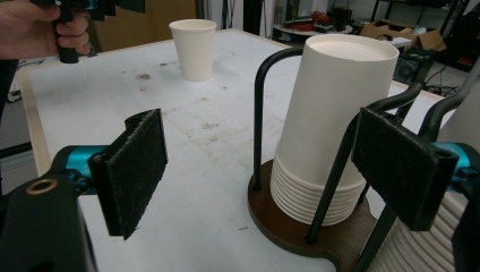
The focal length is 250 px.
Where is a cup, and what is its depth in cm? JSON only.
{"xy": [193, 31], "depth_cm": 38.8}
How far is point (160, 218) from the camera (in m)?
0.21
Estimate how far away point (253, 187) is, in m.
0.23
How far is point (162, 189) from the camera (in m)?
0.24
